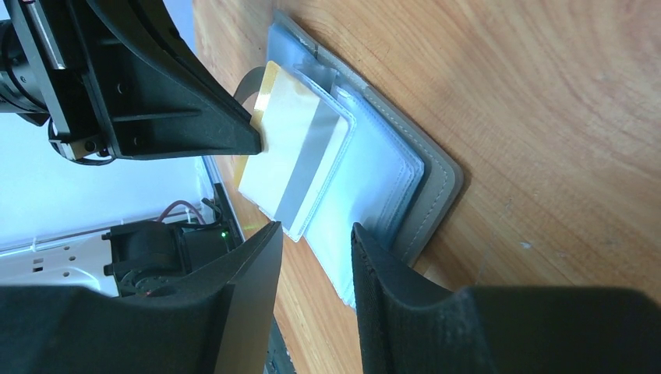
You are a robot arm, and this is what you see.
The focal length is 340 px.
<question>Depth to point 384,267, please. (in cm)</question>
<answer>9.1 centimetres</answer>
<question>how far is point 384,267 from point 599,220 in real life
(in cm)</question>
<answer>5.1 centimetres</answer>
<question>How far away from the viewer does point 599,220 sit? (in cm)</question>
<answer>7.4 centimetres</answer>
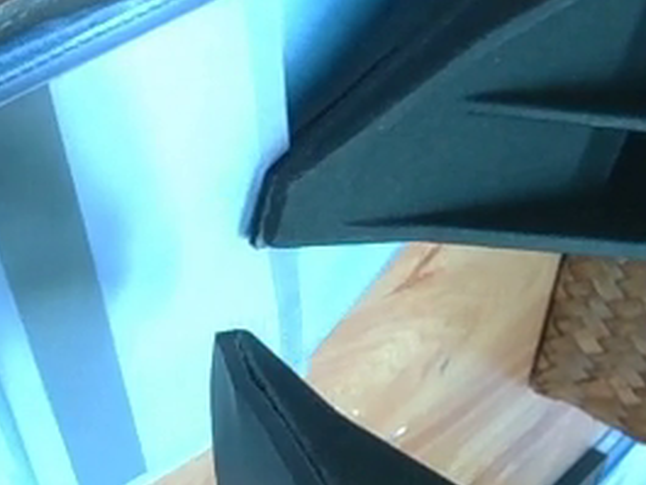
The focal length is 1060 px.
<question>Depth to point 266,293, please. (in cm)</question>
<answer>18.9 centimetres</answer>
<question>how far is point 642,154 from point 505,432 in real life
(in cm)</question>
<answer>28.7 centimetres</answer>
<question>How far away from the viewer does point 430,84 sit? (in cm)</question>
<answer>16.6 centimetres</answer>
